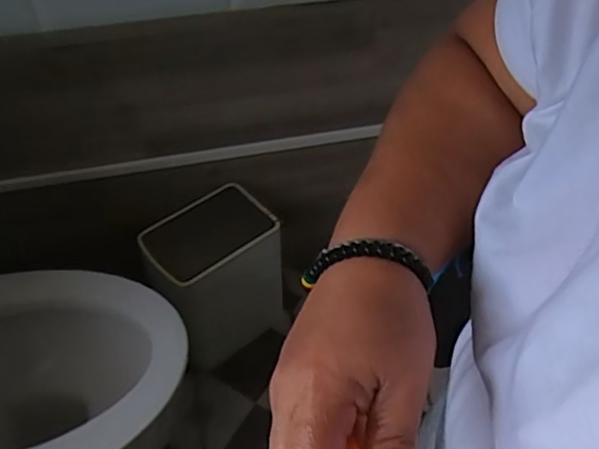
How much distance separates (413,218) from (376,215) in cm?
1.8

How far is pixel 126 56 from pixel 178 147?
0.221 metres

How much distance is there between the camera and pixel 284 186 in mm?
1240

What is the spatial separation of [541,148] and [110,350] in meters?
0.824

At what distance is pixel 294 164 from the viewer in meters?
1.205

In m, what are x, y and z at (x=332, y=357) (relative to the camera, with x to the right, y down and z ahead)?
(0.013, 0.052, 0.228)

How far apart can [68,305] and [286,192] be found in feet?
1.690

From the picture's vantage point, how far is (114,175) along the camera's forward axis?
113.1 centimetres

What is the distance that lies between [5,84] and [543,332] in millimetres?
967

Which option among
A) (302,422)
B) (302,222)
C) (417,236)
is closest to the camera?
(302,422)

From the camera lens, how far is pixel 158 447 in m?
1.063

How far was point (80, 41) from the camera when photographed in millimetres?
910

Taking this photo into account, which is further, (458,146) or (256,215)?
(256,215)

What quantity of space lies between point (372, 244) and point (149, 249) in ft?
2.726

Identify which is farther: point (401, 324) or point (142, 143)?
point (142, 143)

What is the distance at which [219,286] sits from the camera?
1.127m

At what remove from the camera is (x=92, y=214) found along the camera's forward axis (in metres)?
1.171

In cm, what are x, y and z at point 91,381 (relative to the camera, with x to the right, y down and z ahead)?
(-33.3, 25.2, 94.5)

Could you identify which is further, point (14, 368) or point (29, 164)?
point (29, 164)

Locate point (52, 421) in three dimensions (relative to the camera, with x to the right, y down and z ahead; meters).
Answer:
(-0.394, 0.314, 0.944)

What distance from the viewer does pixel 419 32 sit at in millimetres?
1116

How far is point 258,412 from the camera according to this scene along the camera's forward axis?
1.176 m

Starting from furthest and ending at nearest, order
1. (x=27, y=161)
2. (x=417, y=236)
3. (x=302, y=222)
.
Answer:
1. (x=302, y=222)
2. (x=27, y=161)
3. (x=417, y=236)
